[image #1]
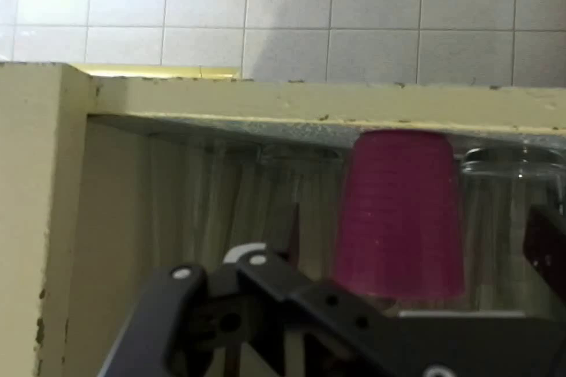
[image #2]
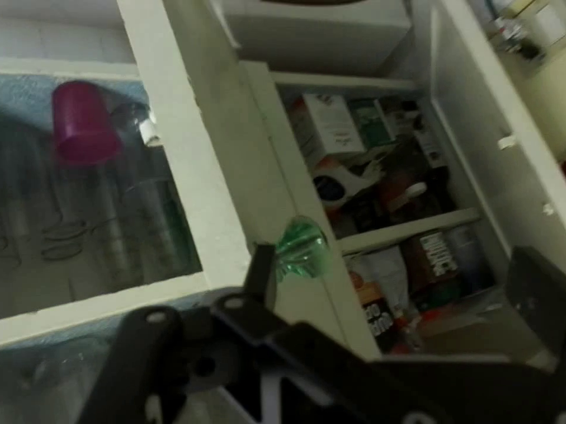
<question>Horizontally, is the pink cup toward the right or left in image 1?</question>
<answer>right</answer>
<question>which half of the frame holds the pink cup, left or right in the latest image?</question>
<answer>left</answer>
